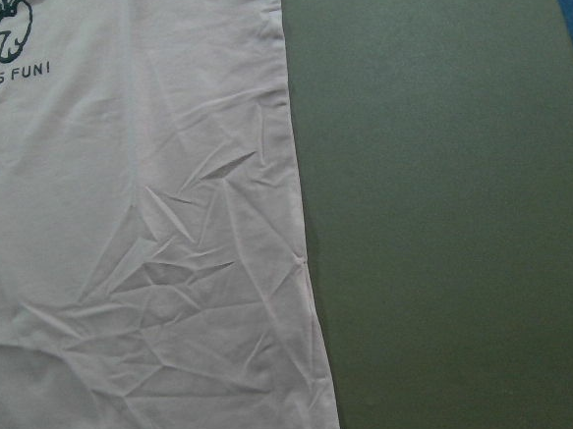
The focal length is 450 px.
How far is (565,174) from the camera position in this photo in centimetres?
26.0

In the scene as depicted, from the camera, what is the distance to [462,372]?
0.248 meters

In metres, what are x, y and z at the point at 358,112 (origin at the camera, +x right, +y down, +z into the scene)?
(0.046, -0.066, 0.294)

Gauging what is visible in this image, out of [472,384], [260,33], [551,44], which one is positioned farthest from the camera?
[260,33]

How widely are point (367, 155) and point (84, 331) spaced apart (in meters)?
0.216

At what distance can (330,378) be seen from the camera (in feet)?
0.852

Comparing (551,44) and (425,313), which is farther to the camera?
(551,44)

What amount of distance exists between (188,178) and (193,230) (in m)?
0.036

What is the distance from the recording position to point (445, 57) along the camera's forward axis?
0.953 feet

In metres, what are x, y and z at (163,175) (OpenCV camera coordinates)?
(-0.083, -0.027, 0.309)

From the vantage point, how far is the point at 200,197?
0.301 m

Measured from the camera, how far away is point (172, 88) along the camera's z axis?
0.323m

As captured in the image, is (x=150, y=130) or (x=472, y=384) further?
(x=150, y=130)

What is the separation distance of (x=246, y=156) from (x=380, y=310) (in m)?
0.131

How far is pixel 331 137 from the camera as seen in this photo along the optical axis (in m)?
0.294

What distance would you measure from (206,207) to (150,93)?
0.097 metres

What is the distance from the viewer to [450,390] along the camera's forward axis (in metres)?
0.247

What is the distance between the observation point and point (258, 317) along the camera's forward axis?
0.275 metres

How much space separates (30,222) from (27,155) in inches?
2.04

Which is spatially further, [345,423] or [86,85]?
[86,85]

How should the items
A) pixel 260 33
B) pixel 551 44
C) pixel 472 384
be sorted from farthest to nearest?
pixel 260 33 → pixel 551 44 → pixel 472 384

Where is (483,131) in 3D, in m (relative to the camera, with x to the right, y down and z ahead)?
(0.119, -0.050, 0.275)

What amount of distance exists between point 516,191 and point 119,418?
0.275 m
